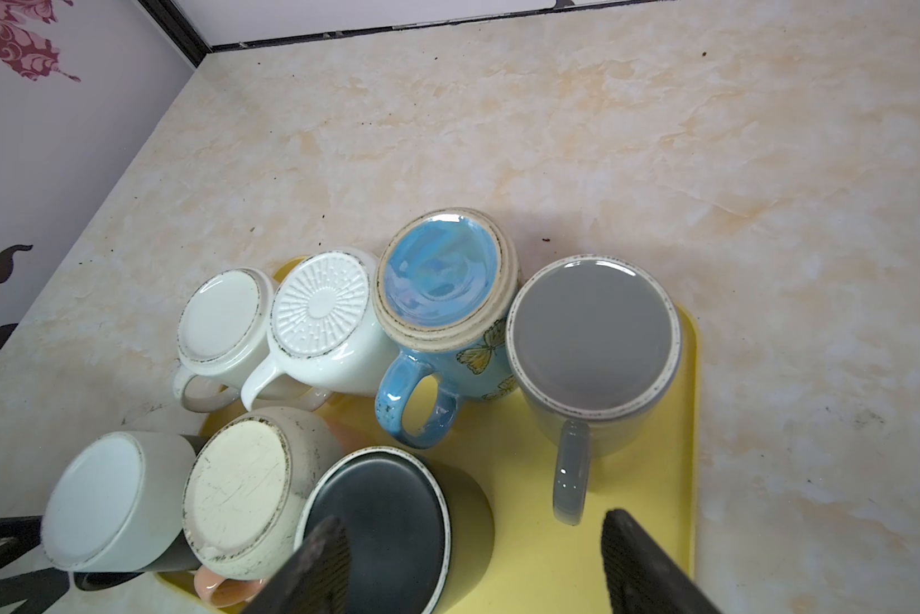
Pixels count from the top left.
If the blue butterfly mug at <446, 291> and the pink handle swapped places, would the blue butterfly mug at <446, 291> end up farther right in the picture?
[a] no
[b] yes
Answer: a
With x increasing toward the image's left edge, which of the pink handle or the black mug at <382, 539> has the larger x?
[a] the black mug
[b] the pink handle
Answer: b
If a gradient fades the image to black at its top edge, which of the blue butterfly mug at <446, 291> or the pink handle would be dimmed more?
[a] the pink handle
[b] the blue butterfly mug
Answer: b
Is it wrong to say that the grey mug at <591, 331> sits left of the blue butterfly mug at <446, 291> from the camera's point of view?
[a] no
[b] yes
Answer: b
